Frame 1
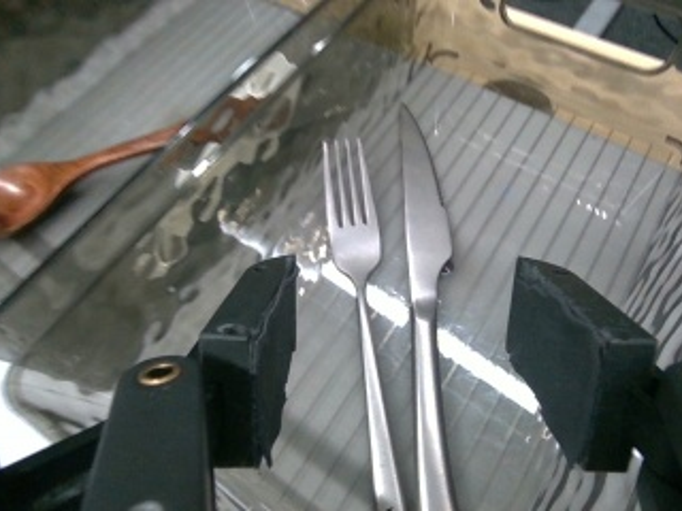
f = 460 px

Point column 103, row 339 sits 16 centimetres from the camera.
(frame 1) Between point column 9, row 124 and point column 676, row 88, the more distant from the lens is point column 9, row 124.
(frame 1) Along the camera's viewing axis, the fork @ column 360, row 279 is 21 centimetres out.
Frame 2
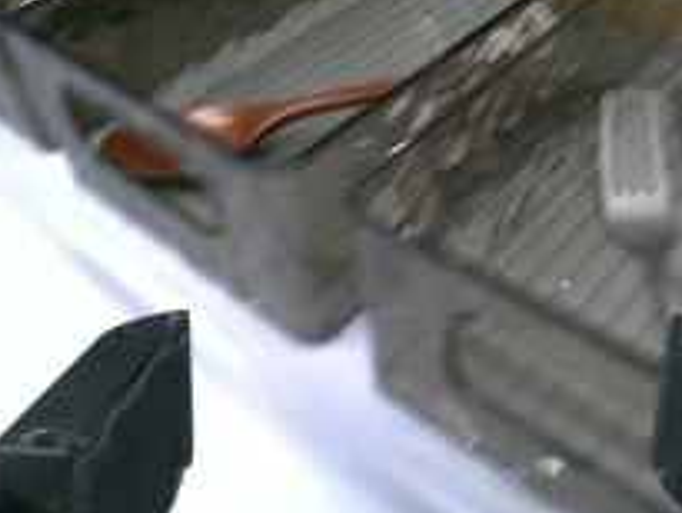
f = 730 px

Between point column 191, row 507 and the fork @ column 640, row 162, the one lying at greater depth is the fork @ column 640, row 162.
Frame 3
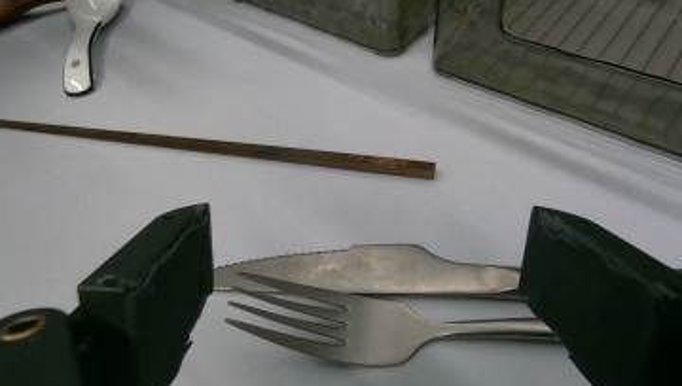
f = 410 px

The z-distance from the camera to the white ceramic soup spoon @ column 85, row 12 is 28 centimetres.
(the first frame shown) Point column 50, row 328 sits 14 centimetres from the camera.
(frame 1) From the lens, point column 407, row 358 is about 20 centimetres away.
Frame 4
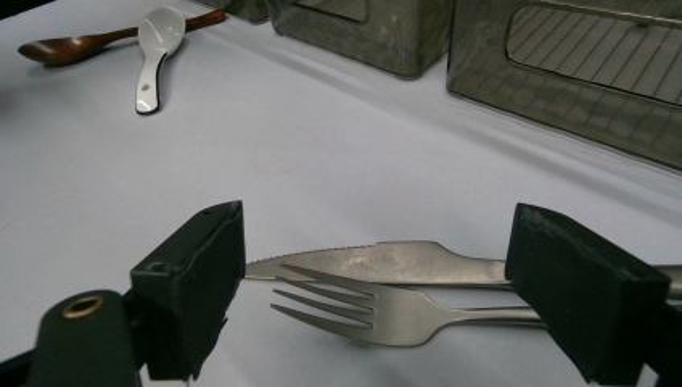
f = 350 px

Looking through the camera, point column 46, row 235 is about 19 centimetres away.
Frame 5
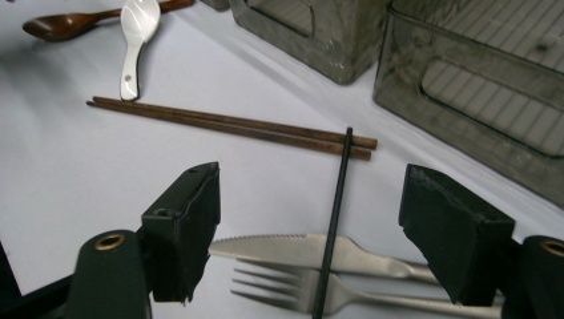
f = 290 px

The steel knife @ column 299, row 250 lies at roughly 17 centimetres from the camera.
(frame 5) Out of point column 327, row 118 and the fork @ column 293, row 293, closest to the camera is the fork @ column 293, row 293.
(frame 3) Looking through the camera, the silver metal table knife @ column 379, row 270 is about 15 centimetres away.
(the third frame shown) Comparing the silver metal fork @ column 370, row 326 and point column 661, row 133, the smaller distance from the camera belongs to the silver metal fork @ column 370, row 326.
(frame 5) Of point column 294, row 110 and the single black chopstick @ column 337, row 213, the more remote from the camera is point column 294, row 110.
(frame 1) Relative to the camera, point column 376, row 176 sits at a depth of 24 centimetres.
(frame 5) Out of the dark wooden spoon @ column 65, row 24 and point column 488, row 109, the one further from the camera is the dark wooden spoon @ column 65, row 24.
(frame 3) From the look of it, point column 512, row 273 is 14 centimetres from the camera.
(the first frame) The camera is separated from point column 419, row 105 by 26 centimetres.
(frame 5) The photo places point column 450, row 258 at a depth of 8 centimetres.
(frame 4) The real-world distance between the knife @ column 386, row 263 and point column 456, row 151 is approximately 8 centimetres.
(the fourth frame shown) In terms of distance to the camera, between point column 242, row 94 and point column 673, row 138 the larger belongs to point column 242, row 94.
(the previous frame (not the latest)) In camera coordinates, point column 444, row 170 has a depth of 18 centimetres.
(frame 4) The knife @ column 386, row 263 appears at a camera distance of 15 centimetres.
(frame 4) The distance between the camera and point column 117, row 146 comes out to 23 centimetres.
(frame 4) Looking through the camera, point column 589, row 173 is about 16 centimetres away.
